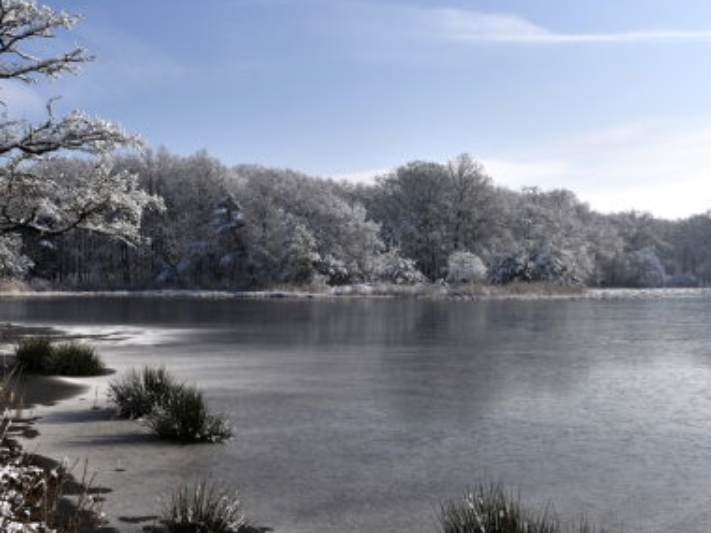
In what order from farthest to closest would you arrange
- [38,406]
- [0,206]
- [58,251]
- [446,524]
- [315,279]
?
[58,251] → [315,279] → [0,206] → [38,406] → [446,524]

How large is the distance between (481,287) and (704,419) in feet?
136

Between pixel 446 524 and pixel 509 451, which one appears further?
pixel 509 451

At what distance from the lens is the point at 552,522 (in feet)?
17.4

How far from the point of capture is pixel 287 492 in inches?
232

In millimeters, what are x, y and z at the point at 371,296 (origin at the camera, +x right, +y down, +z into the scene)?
(1020, 2051, 50405)

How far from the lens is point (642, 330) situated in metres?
23.2

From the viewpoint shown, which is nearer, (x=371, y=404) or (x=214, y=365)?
(x=371, y=404)

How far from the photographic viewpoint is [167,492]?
18.5ft

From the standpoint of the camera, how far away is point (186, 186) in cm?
6864

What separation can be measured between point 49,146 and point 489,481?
29.1 ft

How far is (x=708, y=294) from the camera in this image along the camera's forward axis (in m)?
64.0

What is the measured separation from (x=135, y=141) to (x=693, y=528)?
32.1 ft

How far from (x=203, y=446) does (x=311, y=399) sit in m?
2.92

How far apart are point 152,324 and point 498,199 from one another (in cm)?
4954

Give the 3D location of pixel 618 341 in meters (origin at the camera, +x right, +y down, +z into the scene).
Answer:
(6.59, 1.90, 19.36)

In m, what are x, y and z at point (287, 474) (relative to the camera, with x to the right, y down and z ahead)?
(-0.61, 1.84, 6.44)

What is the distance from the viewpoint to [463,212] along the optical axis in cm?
6700

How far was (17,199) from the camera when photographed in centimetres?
1134

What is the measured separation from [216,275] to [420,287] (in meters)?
21.2

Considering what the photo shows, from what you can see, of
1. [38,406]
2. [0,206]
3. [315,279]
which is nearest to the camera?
[38,406]

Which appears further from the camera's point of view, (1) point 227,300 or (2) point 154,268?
(2) point 154,268

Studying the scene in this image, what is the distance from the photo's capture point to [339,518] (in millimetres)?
5327
